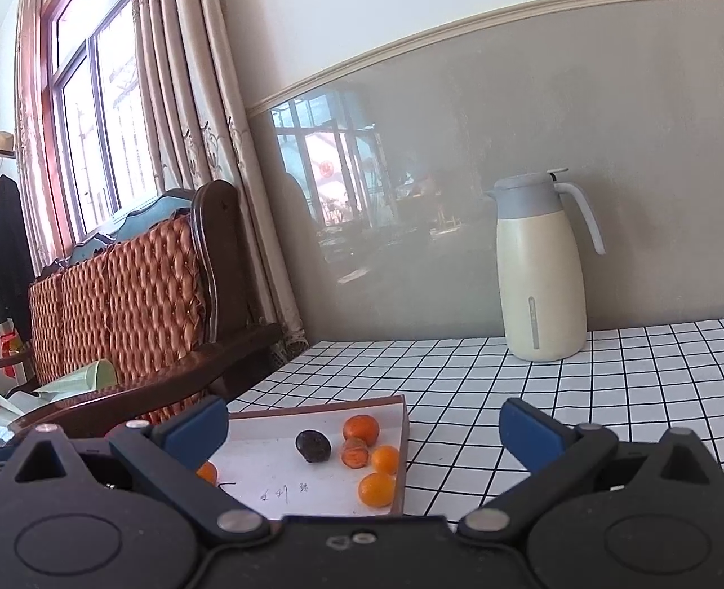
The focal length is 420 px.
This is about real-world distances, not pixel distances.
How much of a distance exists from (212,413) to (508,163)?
66.0 cm

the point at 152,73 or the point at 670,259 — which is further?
the point at 152,73

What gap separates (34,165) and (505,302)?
7.070 feet

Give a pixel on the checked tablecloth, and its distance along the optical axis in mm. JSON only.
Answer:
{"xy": [657, 398], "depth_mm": 394}

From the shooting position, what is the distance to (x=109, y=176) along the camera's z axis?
143.9 cm

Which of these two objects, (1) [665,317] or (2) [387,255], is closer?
(1) [665,317]

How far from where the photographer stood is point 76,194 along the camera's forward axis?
5.710 ft

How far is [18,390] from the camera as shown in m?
1.483

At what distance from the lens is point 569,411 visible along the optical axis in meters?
0.435

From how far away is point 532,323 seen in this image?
0.561 meters

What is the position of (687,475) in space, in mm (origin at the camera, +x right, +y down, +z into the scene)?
(69, 38, 63)

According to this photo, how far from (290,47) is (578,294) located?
2.490ft

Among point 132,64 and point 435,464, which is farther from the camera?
point 132,64

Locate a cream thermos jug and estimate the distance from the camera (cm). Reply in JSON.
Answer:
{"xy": [542, 268], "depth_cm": 54.0}

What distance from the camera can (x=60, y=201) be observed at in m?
1.692

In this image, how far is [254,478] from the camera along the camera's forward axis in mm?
449

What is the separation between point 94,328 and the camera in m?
1.132

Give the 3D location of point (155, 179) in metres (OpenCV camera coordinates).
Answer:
(-0.541, -0.302, 0.984)

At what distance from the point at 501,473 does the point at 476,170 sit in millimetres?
500
